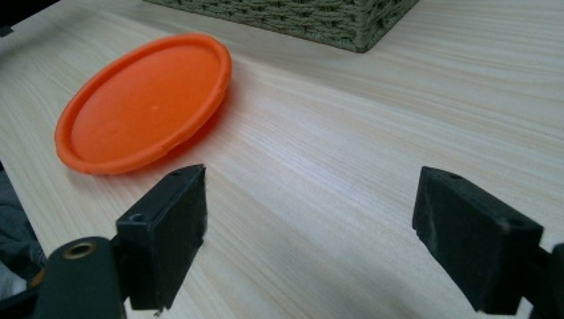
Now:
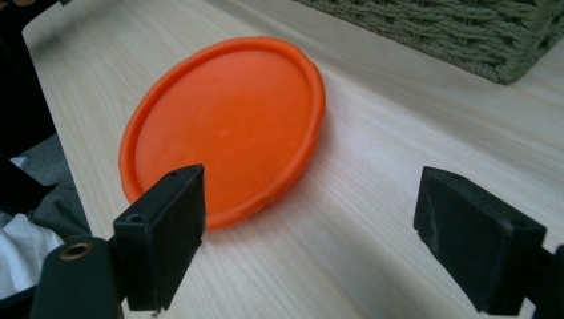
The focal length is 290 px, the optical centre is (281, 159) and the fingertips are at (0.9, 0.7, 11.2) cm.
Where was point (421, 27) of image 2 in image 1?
[302, 19]
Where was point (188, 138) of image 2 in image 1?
[121, 116]
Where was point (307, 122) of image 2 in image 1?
[216, 81]
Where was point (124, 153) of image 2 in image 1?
[60, 133]
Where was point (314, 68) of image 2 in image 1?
[224, 48]
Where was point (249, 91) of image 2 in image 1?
[175, 75]
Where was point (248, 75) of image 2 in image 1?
[174, 64]
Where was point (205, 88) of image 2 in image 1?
[137, 78]
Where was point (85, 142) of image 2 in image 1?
[19, 137]
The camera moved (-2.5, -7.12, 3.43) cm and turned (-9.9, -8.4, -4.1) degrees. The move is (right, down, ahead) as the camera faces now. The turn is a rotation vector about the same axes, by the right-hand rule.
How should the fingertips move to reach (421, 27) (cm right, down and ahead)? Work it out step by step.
Match in image 1: (302, 19)
Lens distortion: small
Corrected for the turn = (302, 19) rotated by (9.9, 8.4, 4.1) degrees = (364, -50)
Disparity in y = -50 - 27 = -77 px
Pixels from centre = -50 - 159 = -209 px
Depth = (focal length * move down - pixels from centre * move ahead) / disparity = (290 * (-7.12) - (-209) * 3.43) / (-77) = (-2064.8 - (-716.87)) / (-77) = -1347.93 / (-77) = 17.5 cm
Right of the camera = (x - centre x) * depth / focal length = (421 - 281) * 17.5 / 290 = 8.4 cm
Down from the camera = (y - centre y) * depth / focal length = (27 - 159) * 17.5 / 290 = -8.0 cm
From the fingertips = (right, down, depth) - fingertips = (8.4, -8.0, 17.5) - (0.9, 0.7, 11.2) = (7.5, -8.7, 6.3) cm
Between the fingers? no
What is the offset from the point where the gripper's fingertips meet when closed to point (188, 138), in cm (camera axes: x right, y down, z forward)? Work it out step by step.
Match in image 1: (121, 116)
Lens distortion: small
Corrected for the turn = (121, 116) rotated by (9.9, 8.4, 4.1) degrees = (172, 58)
Disparity in y = 58 - 138 = -80 px
Pixels from centre = 58 - 159 = -101 px
Depth = (focal length * move down - pixels from centre * move ahead) / disparity = (290 * (-7.12) - (-101) * 3.43) / (-80) = (-2064.8 - (-346.43)) / (-80) = -1718.37 / (-80) = 21.5 cm
Right of the camera = (x - centre x) * depth / focal length = (188 - 281) * 21.5 / 290 = -6.9 cm
Down from the camera = (y - centre y) * depth / focal length = (138 - 159) * 21.5 / 290 = -1.6 cm
From the fingertips = (right, down, depth) - fingertips = (-6.9, -1.6, 21.5) - (0.9, 0.7, 11.2) = (-7.8, -2.3, 10.3) cm
Between the fingers? no
